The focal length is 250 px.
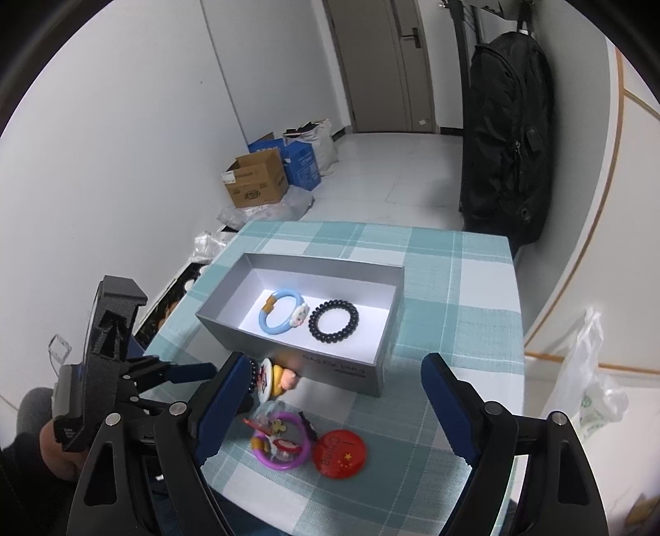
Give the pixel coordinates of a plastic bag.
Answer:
[594,371]

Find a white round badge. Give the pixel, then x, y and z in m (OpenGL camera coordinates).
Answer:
(266,377), at (-0.061, -0.079, -0.203)

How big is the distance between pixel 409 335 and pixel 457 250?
0.141 m

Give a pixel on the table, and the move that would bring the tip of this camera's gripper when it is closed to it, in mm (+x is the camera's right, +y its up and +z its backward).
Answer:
(466,297), offset (137, 24, -119)

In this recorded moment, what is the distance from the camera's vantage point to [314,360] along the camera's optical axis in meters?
0.182

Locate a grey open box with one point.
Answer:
(288, 342)

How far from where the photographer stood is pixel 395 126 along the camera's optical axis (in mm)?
2070

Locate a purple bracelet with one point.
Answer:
[285, 443]

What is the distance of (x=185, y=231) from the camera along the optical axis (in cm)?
101.0

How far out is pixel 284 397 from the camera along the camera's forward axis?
0.214 meters

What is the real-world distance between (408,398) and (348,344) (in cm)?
7.8

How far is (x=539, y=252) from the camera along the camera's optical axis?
0.389m

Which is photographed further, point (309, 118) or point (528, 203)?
point (309, 118)

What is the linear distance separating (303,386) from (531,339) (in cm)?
48.0

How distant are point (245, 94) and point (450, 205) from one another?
1.279 m

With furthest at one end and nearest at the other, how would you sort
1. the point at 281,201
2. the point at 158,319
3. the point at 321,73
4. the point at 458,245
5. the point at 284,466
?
the point at 321,73 → the point at 281,201 → the point at 158,319 → the point at 458,245 → the point at 284,466

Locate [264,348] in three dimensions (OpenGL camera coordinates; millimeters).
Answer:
(-62, -53, -206)

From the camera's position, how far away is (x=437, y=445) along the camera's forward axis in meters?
0.158

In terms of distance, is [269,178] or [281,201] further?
[281,201]

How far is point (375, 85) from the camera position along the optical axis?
1.803 metres

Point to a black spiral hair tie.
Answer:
(333, 320)

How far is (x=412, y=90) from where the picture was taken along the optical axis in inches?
67.77

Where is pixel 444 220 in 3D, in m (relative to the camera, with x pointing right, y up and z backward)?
(0.477, 0.291, -1.034)
